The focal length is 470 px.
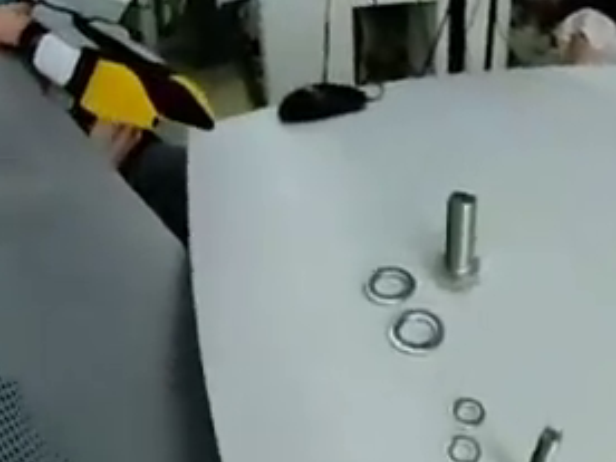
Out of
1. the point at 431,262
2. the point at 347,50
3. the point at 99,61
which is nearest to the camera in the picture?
the point at 99,61

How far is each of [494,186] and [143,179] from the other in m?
0.715

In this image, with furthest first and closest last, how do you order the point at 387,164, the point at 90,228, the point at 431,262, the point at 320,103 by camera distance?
1. the point at 320,103
2. the point at 387,164
3. the point at 431,262
4. the point at 90,228

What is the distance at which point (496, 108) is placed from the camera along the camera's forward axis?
0.558 m

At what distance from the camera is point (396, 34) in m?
2.196

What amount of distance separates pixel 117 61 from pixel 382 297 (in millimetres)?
236

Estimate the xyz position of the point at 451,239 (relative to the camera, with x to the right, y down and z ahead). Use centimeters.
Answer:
(9.3, 0.5, 29.7)

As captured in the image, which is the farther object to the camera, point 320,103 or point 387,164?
point 320,103

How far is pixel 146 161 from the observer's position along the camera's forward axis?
3.185 ft

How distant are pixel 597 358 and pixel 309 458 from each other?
0.603ft

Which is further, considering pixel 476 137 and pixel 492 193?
pixel 476 137

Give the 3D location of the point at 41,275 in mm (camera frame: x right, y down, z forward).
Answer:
(-155, 18, 240)

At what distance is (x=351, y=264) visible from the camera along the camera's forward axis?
13.86 inches

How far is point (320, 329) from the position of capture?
1.002 ft

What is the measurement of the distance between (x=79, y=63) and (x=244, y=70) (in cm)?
345.4

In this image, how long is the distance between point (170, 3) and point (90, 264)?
4.503m

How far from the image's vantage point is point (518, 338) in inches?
10.51

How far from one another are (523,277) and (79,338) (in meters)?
0.294

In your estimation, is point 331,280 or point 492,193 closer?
point 331,280

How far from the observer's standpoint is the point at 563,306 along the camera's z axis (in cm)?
28.0

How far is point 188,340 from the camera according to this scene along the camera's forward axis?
1.151 ft

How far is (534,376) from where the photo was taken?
0.795ft

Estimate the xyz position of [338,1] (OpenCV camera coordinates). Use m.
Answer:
(0.077, -1.077, 2.038)
